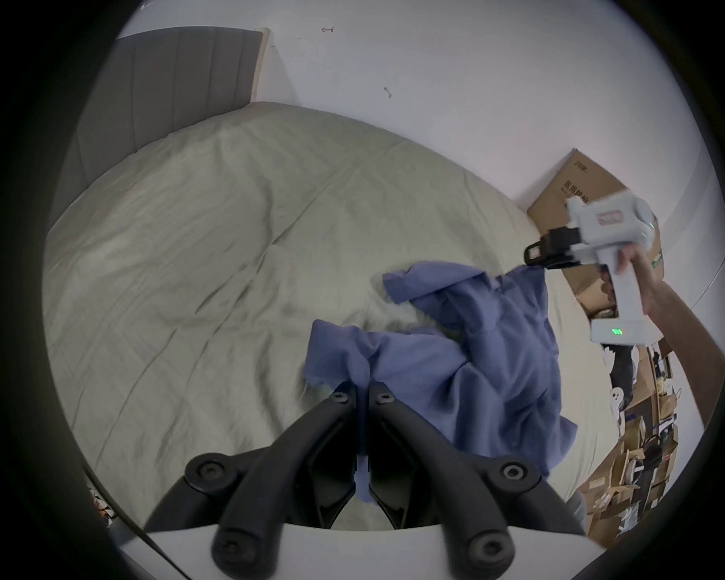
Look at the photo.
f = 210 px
> What's the distance from my viewpoint to point (489, 198)? Use centimeters. Roughly is fine. Return JSON.
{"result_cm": 66}
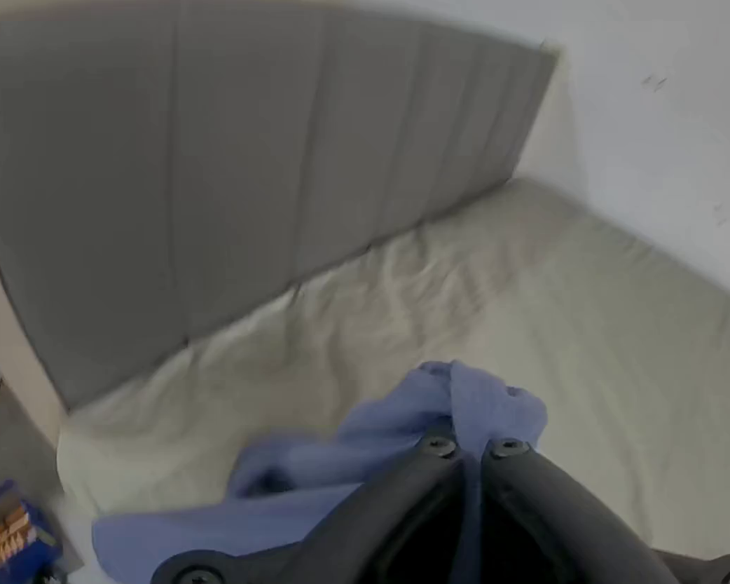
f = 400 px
> What's the distance from my viewpoint to point (728, 30)? Use centimeters. Roughly is fine. Return JSON.
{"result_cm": 51}
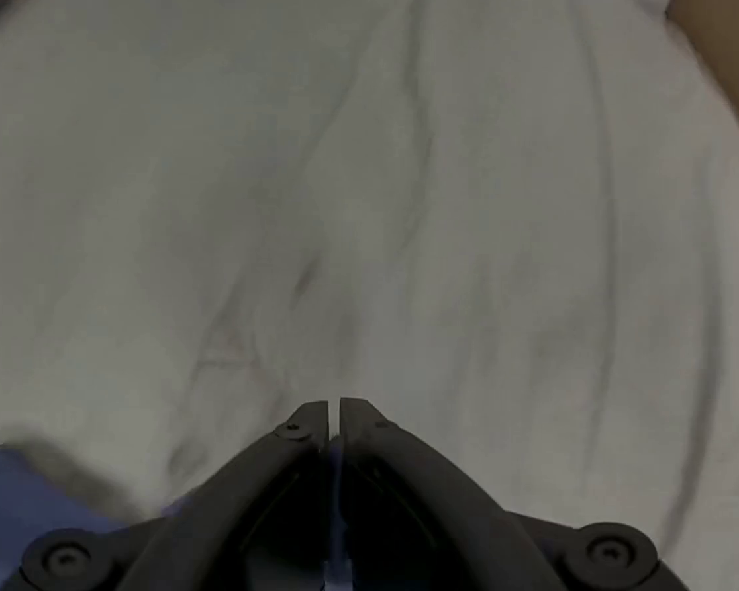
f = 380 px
> What's the distance from my viewpoint to point (564, 51)? Use centimeters. Roughly is fine. Return JSON.
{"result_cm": 33}
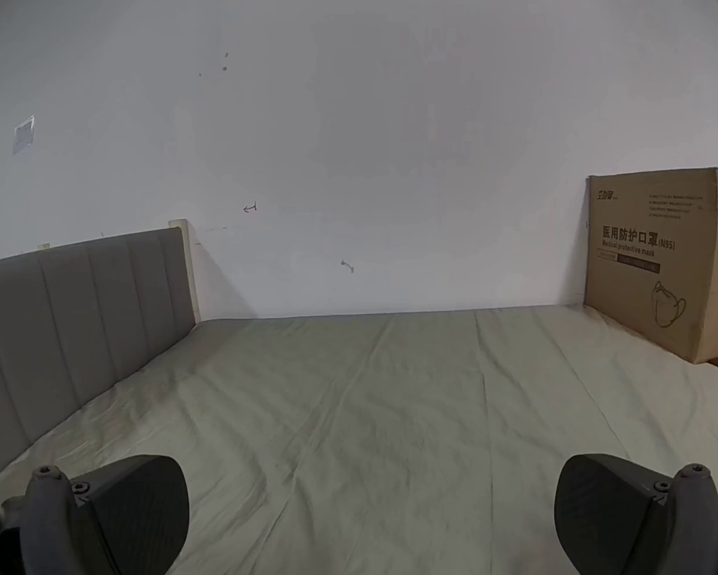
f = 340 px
> What's the distance from my viewpoint to point (108, 232)? Use centimeters. Roughly is fine. Return JSON.
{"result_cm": 115}
